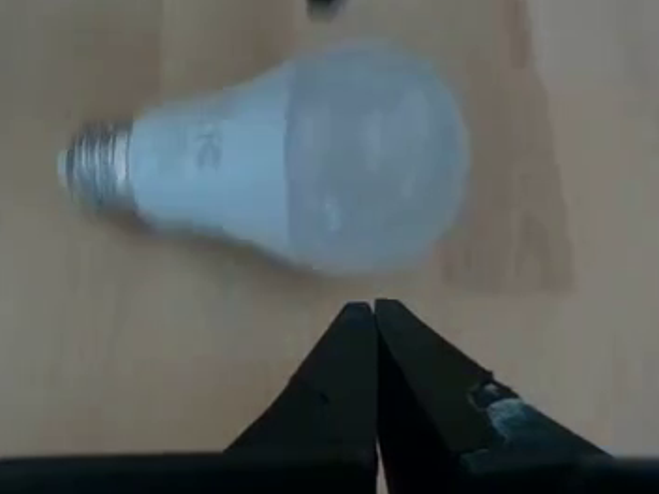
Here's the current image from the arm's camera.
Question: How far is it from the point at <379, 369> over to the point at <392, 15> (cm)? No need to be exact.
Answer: 16 centimetres

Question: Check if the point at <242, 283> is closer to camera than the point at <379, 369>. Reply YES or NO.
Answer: NO

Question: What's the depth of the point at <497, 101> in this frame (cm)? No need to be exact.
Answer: 20 centimetres

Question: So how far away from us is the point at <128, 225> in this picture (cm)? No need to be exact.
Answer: 17 centimetres

